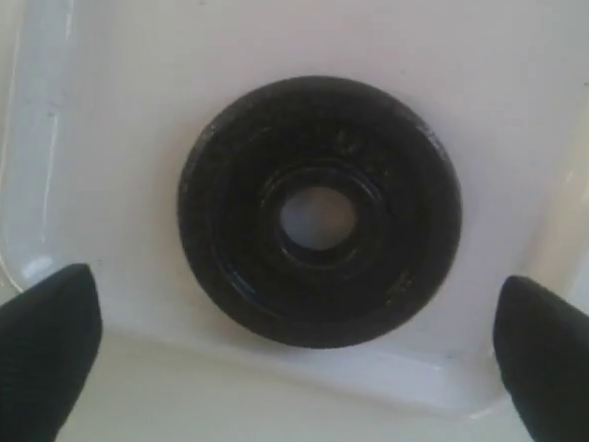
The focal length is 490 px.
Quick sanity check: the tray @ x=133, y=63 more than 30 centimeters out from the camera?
No
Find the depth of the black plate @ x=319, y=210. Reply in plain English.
The distance between the lens and the black plate @ x=319, y=210 is 17.5 centimeters.
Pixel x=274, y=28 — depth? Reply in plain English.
Along the camera's viewing axis, pixel x=274, y=28 is 16.3 centimeters out.
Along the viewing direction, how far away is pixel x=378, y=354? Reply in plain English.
The distance between the lens and pixel x=378, y=354 is 19.1 centimeters.
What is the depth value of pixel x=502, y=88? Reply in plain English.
Pixel x=502, y=88 is at a depth of 16.7 centimeters.
